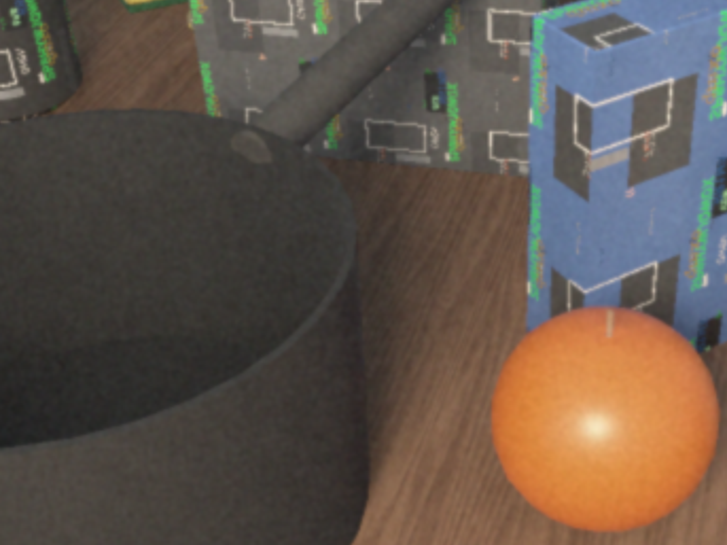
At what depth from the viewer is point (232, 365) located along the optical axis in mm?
550

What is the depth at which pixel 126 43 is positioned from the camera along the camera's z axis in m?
0.837

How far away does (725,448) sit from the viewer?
49.0cm

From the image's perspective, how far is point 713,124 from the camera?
0.468 metres

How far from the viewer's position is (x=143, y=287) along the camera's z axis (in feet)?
1.826

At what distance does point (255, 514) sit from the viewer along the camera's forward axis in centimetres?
39.9

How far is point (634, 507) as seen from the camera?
1.388 feet
